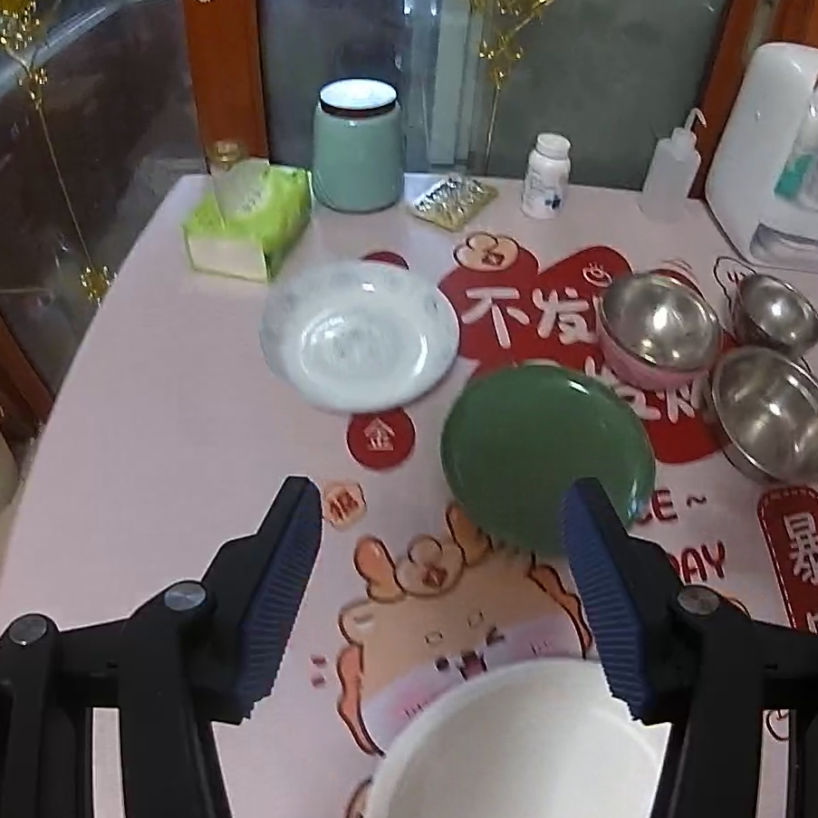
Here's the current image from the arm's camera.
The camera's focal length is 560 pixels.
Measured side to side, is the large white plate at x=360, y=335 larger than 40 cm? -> No
